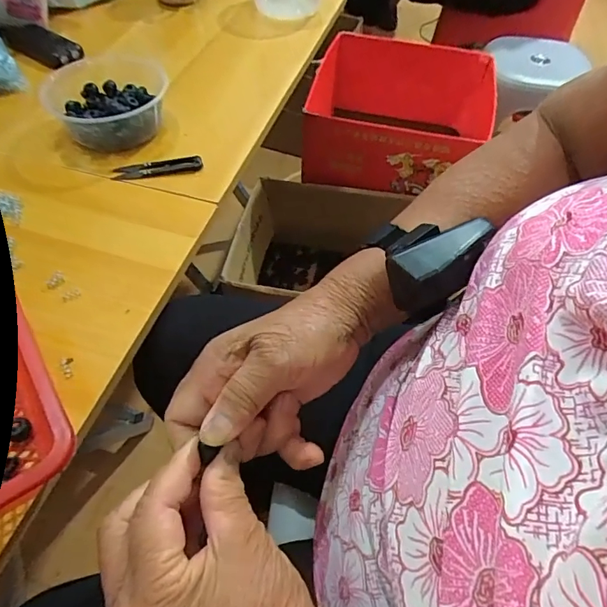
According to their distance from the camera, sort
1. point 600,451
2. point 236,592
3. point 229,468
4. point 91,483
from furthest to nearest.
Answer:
point 91,483 → point 229,468 → point 236,592 → point 600,451

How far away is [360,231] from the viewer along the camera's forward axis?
1.049 m

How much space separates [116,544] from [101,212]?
1.205ft

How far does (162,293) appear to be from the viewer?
0.424 m

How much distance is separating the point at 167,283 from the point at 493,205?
0.291m

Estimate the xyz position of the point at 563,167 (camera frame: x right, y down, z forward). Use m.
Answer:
(0.158, -0.083, 0.274)

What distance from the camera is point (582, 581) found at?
0.124 meters

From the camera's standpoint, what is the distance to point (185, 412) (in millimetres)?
255

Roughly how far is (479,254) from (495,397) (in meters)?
0.094

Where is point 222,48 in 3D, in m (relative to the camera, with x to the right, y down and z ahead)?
(-0.135, -0.424, 0.748)

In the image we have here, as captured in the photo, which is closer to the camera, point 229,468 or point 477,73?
point 229,468

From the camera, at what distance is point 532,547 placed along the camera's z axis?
142mm

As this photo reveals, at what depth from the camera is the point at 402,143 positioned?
33.78 inches

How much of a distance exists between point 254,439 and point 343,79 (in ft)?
3.688

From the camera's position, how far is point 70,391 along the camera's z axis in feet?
1.205

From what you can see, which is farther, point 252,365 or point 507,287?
point 252,365

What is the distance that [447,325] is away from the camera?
0.818ft

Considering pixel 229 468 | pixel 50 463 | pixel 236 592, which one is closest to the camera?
pixel 236 592

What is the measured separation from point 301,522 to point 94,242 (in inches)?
13.51

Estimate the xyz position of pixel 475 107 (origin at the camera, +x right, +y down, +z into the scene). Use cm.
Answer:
(46.8, -53.2, 122.3)

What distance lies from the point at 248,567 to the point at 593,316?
0.580 ft

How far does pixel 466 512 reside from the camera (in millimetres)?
169

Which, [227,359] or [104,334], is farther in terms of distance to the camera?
[104,334]
